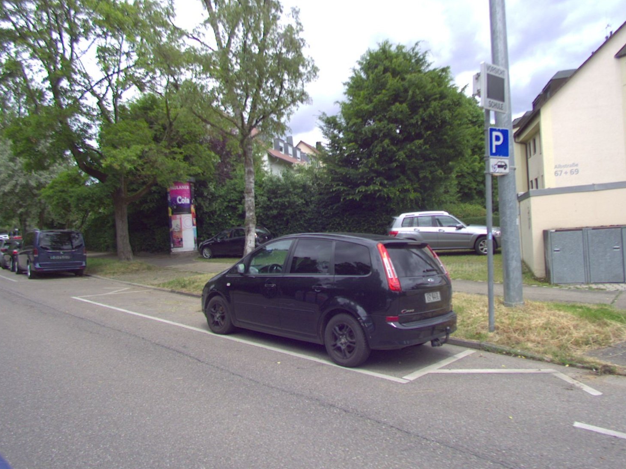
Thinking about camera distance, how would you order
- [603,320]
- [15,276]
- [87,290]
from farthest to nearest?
[15,276]
[87,290]
[603,320]

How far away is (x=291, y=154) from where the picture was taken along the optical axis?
151ft

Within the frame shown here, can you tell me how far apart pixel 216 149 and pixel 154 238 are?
260 inches

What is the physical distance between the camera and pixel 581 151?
2414 cm

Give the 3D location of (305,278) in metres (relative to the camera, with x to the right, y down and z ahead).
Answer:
(-0.10, 0.53, 5.31)

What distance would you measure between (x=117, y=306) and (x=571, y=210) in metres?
11.2

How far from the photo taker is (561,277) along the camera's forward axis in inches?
380

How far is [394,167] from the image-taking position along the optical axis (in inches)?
832

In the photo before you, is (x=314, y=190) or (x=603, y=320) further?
(x=314, y=190)

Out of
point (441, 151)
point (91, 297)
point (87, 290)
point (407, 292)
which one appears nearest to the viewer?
point (407, 292)

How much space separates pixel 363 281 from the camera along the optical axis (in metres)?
4.87

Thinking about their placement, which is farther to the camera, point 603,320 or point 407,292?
point 603,320

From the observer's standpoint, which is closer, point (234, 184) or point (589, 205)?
point (589, 205)

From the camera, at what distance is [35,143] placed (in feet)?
52.6

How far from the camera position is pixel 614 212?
10.00 meters

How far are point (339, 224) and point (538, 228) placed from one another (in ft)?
46.6

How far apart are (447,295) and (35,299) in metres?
11.2

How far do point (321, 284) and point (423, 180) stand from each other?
62.3ft

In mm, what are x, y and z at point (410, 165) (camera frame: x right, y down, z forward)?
(5102, -3526, 22223)

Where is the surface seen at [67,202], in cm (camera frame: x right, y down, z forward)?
(-1399, -175, 2438)

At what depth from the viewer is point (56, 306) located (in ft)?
33.8

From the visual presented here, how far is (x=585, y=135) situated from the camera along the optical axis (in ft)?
79.4

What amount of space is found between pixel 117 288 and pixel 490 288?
492 inches
